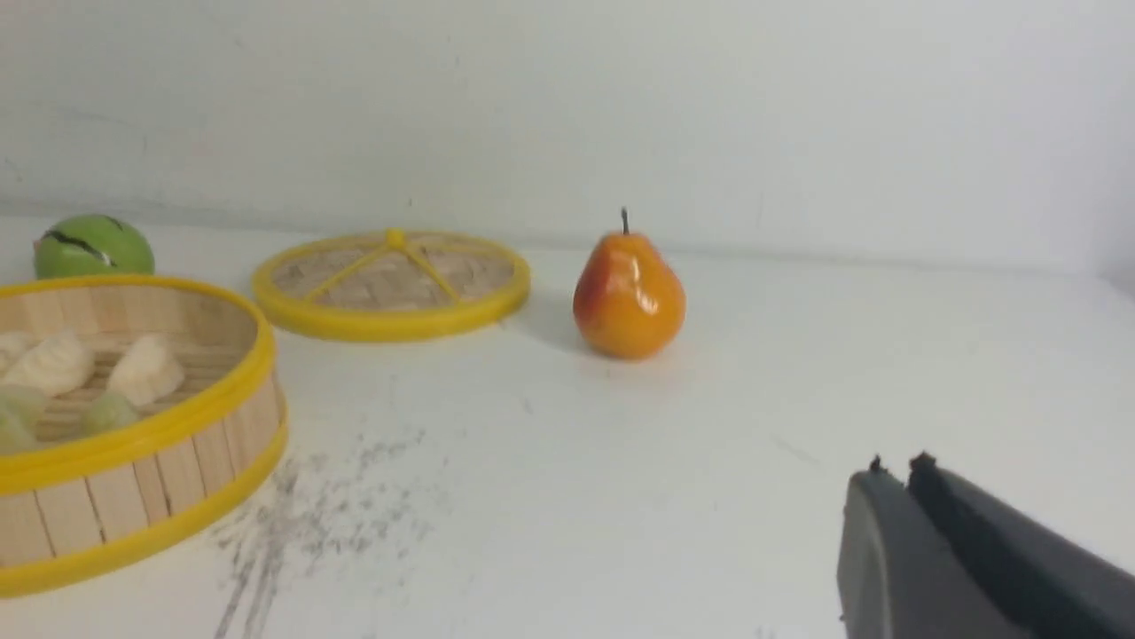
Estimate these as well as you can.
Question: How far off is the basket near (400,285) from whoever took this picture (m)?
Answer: 0.594 meters

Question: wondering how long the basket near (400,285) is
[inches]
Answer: 8.1 inches

